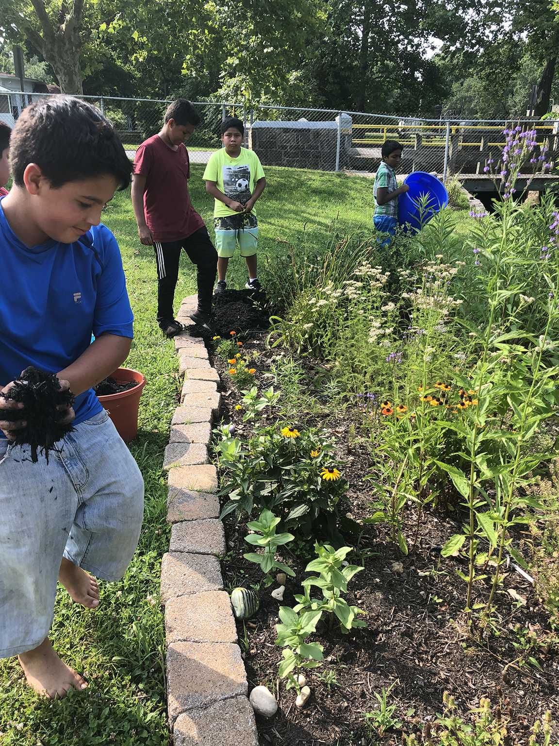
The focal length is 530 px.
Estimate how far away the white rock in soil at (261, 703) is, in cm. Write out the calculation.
Endpoints: (255, 687), (270, 717)
Actual size ≈ 10.5 cm
Size in the image = √((270 − 255)² + (717 − 687)²) = 34 px
Distance = focal length × actual size / size in the image = 530 × 10.5 / 34 = 163.7 cm
